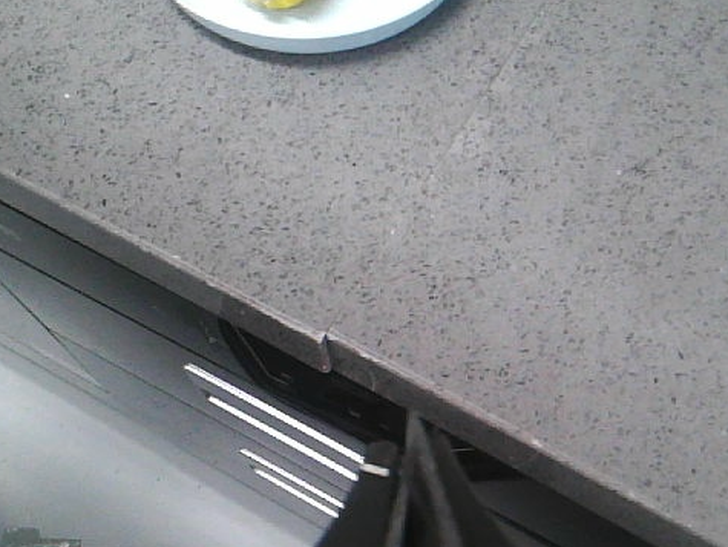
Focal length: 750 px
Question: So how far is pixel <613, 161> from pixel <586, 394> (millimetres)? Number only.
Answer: 118

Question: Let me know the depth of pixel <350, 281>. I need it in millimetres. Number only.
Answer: 325

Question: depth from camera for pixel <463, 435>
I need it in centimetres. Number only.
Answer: 31.4

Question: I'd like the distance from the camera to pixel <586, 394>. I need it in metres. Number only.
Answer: 0.298

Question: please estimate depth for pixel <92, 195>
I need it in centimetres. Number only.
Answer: 34.8

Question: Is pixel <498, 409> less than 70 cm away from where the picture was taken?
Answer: Yes

